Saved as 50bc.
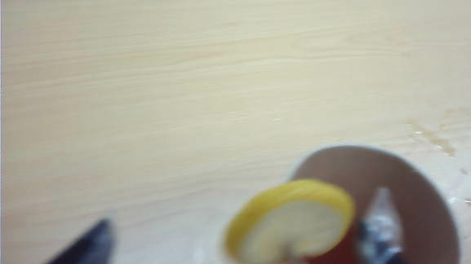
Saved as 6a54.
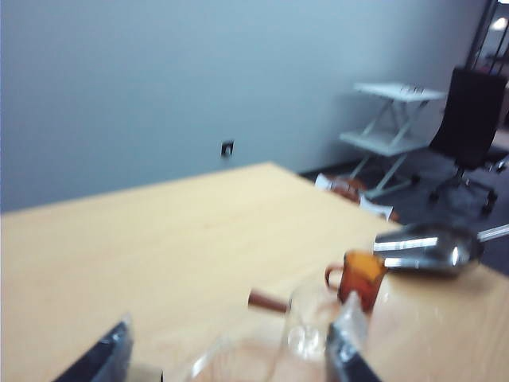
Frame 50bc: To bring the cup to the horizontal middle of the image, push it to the left.
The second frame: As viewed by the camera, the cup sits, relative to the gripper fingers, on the right.
